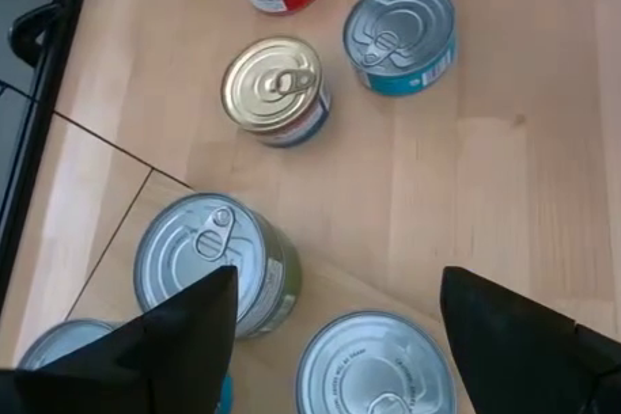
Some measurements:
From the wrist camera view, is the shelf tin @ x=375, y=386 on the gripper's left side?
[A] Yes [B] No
B
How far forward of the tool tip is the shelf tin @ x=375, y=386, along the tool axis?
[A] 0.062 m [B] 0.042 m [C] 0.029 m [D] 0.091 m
D
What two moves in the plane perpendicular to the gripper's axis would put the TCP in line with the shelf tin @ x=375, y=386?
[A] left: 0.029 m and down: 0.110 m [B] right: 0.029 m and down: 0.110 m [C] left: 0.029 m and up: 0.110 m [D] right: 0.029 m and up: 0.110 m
B
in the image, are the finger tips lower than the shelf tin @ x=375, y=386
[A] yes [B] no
B
